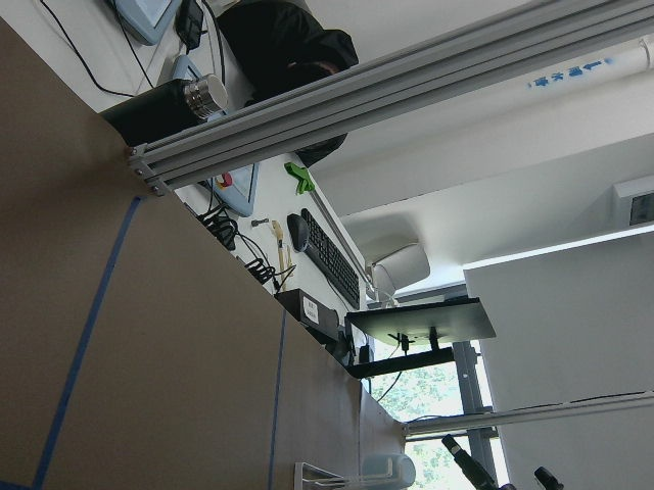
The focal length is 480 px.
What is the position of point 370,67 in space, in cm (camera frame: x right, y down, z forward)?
(4.1, -17.2, 45.4)

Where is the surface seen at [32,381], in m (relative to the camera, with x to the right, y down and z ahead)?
(-0.232, 0.105, 0.372)

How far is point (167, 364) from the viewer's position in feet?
1.744

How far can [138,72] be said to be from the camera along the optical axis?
774 mm

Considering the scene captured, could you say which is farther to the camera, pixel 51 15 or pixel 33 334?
pixel 51 15

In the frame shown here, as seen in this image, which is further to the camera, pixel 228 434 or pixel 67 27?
pixel 67 27

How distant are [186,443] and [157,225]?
0.255 metres

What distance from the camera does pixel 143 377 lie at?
0.492 m

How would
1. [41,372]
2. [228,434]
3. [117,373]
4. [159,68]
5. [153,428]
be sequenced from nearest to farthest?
[41,372]
[117,373]
[153,428]
[228,434]
[159,68]

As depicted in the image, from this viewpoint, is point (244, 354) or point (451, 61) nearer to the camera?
point (451, 61)

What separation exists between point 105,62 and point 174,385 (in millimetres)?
499

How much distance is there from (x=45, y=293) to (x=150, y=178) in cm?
18.9

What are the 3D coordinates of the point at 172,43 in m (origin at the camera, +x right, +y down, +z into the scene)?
(-0.291, -0.384, 0.891)

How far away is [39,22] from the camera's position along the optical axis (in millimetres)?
635

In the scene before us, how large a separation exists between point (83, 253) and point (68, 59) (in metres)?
0.357

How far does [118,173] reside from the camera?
52.1cm

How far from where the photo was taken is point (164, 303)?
54.7 cm

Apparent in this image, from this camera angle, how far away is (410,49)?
0.437 meters

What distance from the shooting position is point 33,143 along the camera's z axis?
42.3 cm

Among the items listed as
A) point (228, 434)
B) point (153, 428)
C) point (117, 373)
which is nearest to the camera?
point (117, 373)

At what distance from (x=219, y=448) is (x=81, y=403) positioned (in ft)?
0.767

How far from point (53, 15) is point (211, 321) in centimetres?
47.7

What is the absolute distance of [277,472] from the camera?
0.722m
